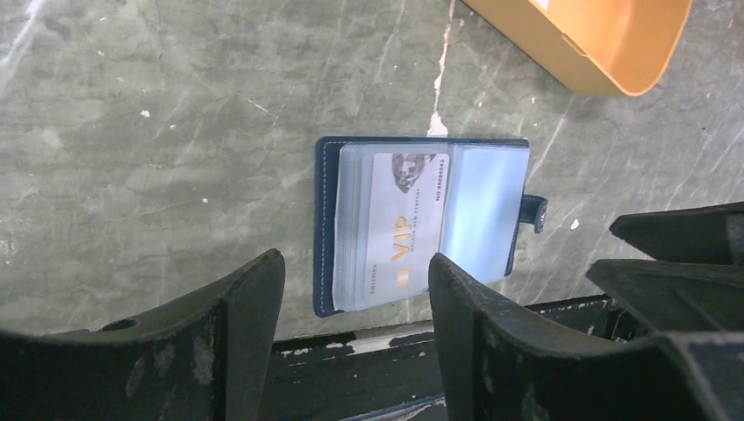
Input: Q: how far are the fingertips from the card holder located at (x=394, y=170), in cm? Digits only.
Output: 7.6
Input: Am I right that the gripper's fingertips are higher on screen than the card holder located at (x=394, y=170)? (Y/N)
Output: N
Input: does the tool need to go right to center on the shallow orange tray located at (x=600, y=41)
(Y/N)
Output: Y
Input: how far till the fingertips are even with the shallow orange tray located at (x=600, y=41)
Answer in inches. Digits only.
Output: 7.7
